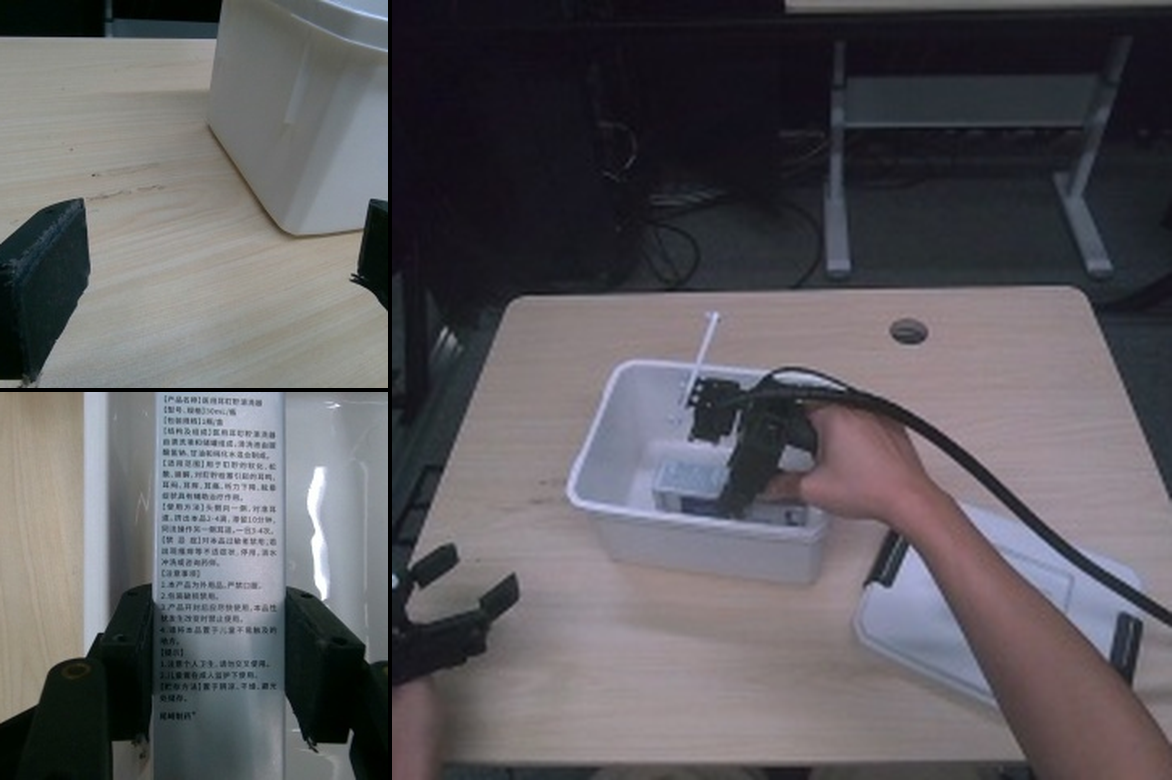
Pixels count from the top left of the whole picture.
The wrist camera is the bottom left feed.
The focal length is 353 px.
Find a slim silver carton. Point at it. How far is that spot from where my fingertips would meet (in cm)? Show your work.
Where the fingertips would meet: at (208, 606), depth ≈ 11.2 cm
Slim silver carton: at (215, 554), depth ≈ 8.3 cm
Forward = object depth − fingertip depth = 8.3 − 11.2 = -2.9 cm
Right of the fingertips ≈ 0.0 cm
Down from the fingertips ≈ -1.4 cm
Straight-line distance = √(forward² + right² + down²) = √((-2.9)² + 0.0² + (-1.4)²) = 3.2 cm
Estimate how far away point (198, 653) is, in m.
0.081
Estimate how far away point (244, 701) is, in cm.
7.9
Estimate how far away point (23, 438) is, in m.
0.240
